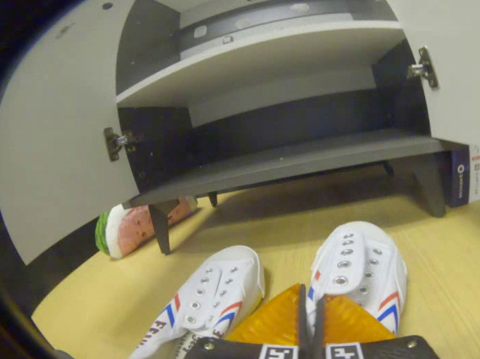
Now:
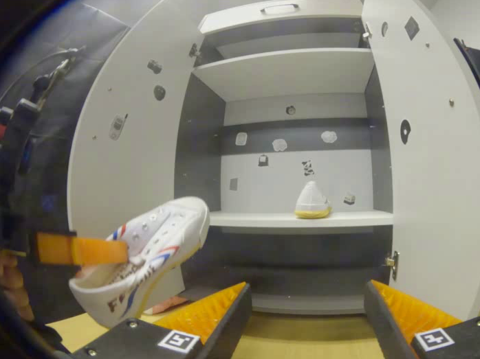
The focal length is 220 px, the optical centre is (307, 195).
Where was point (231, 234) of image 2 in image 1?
[203, 130]
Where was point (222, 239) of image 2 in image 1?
[194, 139]
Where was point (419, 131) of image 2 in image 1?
out of view
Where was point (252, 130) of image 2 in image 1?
[211, 22]
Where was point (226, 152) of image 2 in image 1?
[185, 48]
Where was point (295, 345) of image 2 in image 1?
[309, 247]
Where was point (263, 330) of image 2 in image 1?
[260, 236]
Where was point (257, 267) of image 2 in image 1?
[240, 158]
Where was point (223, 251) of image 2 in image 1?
[198, 154]
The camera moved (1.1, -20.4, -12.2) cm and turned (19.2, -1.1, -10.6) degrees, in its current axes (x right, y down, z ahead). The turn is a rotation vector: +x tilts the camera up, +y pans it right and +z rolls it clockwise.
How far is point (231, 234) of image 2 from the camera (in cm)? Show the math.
In image 1: (203, 130)
Lens distortion: too large to triangulate
Estimated depth ≈ 67.0 cm
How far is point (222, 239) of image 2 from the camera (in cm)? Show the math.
In image 1: (194, 139)
Lens distortion: too large to triangulate
Estimated depth ≈ 67.0 cm
